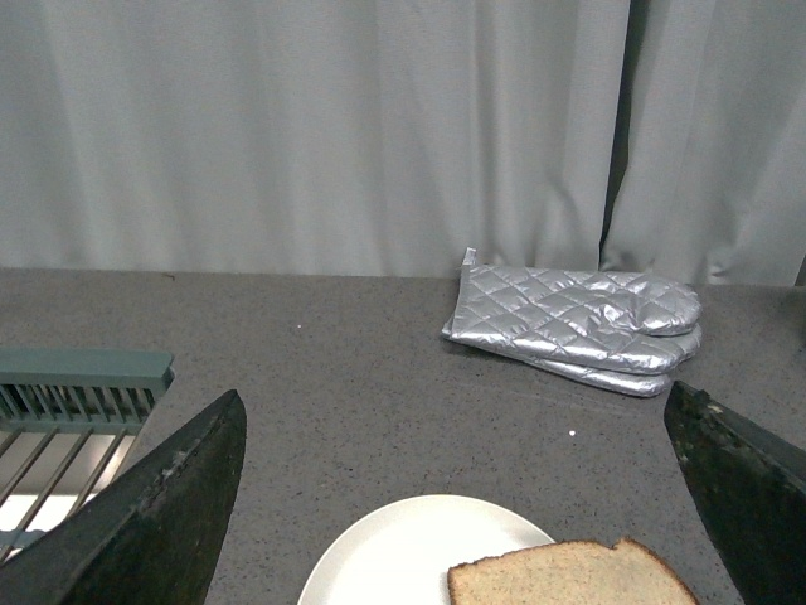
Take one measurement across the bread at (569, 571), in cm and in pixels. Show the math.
Actual size ≈ 13.5 cm
Edges: (448, 571), (673, 571)
Size in the image = 673 - 448 = 225 px
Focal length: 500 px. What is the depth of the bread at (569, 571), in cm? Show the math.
Depth = focal length * actual size / size in the image = 500 * 13.5 / 225 = 30.0 cm
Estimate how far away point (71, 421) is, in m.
0.494
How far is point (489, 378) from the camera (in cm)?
49.0
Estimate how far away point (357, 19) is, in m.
0.481
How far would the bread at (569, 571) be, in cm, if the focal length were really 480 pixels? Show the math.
Depth = focal length * actual size / size in the image = 480 * 13.5 / 225 = 28.8 cm
